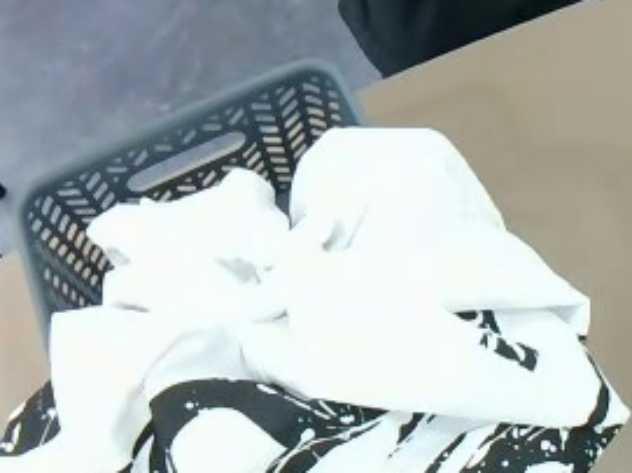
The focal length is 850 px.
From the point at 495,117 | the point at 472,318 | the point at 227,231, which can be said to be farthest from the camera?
the point at 495,117

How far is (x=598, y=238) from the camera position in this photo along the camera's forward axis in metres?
0.582

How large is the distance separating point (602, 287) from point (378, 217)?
22.8 centimetres

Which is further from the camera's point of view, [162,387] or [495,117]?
[495,117]

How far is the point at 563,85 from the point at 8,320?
0.468 metres

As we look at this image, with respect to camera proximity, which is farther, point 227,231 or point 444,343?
point 227,231

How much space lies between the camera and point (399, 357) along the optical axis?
34.2cm

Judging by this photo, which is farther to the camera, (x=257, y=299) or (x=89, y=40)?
(x=89, y=40)

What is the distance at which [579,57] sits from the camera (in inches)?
25.65

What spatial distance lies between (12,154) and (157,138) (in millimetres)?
1401

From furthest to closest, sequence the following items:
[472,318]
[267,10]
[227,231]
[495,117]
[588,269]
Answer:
[267,10]
[495,117]
[588,269]
[227,231]
[472,318]

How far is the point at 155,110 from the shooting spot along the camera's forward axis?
1784mm

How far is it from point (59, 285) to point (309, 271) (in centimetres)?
20.8

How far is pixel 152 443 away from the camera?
0.351 m

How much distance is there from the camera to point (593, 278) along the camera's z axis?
570 mm

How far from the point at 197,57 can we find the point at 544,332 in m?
1.570

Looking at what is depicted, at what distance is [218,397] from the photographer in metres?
0.351

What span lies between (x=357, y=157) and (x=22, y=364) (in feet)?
1.054

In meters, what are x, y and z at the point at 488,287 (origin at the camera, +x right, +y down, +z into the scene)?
(0.079, 0.023, 0.384)

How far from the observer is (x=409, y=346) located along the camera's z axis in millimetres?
343

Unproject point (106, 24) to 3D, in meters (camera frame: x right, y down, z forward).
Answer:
(-0.499, -0.501, 1.917)

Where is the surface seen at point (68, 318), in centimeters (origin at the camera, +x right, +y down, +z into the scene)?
(-11.7, 3.6, 38.7)

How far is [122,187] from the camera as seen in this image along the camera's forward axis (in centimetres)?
54.7
